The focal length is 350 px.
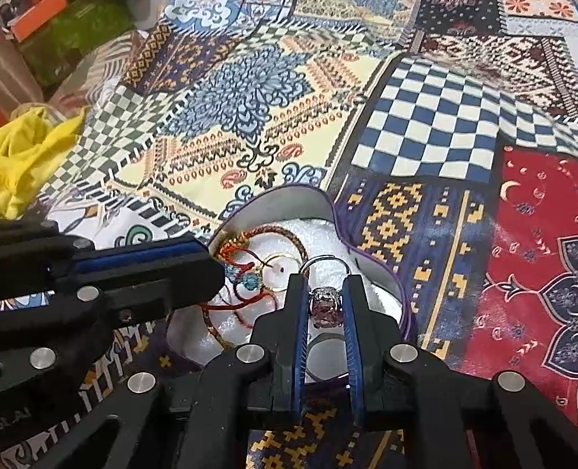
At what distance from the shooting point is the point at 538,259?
0.134 m

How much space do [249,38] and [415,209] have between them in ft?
1.248

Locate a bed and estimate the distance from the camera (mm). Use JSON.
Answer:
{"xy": [443, 121], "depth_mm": 204}

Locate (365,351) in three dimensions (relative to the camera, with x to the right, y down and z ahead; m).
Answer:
(0.019, 0.030, 0.083)

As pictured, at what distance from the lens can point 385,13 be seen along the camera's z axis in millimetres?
453

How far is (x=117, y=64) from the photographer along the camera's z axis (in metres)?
0.842

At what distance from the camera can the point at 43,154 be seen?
0.455 metres

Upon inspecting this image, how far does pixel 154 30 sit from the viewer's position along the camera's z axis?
1.425 ft

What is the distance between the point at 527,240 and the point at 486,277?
30 mm

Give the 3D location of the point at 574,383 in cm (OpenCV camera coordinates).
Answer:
(11.3, 6.6, 9.7)

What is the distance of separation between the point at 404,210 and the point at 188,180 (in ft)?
0.455

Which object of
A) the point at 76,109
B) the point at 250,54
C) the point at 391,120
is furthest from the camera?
the point at 76,109

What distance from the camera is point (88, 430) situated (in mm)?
55

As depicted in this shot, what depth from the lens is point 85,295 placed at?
0.089 metres

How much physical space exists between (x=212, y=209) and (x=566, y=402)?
0.216 m

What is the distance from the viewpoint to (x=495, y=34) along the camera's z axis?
361mm

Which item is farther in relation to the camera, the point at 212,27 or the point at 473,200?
the point at 212,27

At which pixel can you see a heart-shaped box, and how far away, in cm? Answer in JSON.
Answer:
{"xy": [375, 273], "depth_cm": 13.6}

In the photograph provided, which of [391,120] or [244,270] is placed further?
[391,120]
